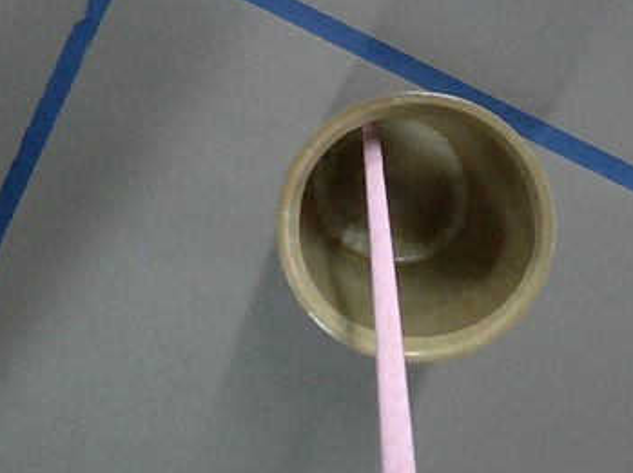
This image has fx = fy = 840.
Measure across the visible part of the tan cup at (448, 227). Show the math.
Physical size: about 8.7 cm
Edge pixels: (278, 227), (554, 227)
Apparent size = 554 - 278 = 276 px
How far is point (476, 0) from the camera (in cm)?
36.8
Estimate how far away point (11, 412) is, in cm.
38.5
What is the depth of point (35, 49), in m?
0.368
